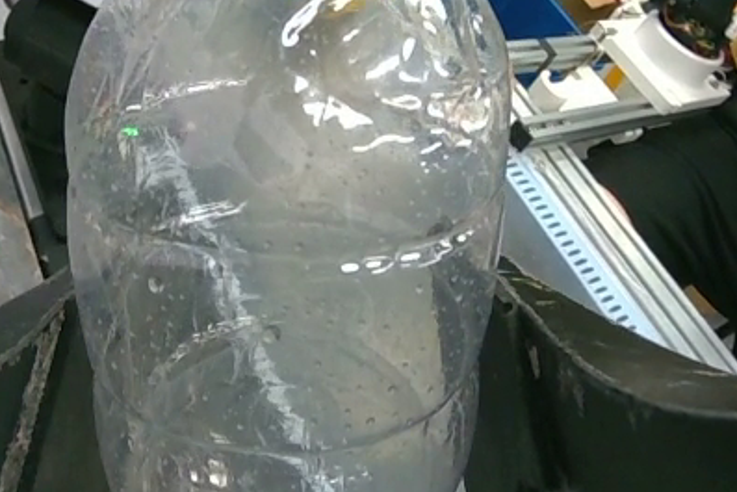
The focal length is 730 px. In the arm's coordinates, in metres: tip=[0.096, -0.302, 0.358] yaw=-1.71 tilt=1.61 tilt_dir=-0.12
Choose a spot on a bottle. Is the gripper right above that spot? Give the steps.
Bottle: pixel (292, 214)
Spot straight below the gripper: below the picture
Offset right in the picture ≈ -0.020 m
Offset up in the picture ≈ -0.041 m, after correcting for the viewing angle (in raw pixels, the point is above the landing spot)
Picture right, in the arm's axes = (cos(yaw), sin(yaw)) = (cos(-1.71), sin(-1.71)) = (-0.139, -0.990)
Picture up, in the arm's axes = (-sin(yaw), cos(yaw)) = (0.990, -0.139)
Move = offset right * picture right + offset up * picture up = -0.020 * (-0.139, -0.990) + (-0.041) * (0.990, -0.139) = (-0.038, 0.025) m
Target = tip + move = (0.096, -0.302) + (-0.038, 0.025) = (0.058, -0.277) m
Length of the move = sqrt((-0.038)^2 + 0.025^2) = 0.045 m
Lined up (within 0.02 m)? 0.045 >= 0.02, so no
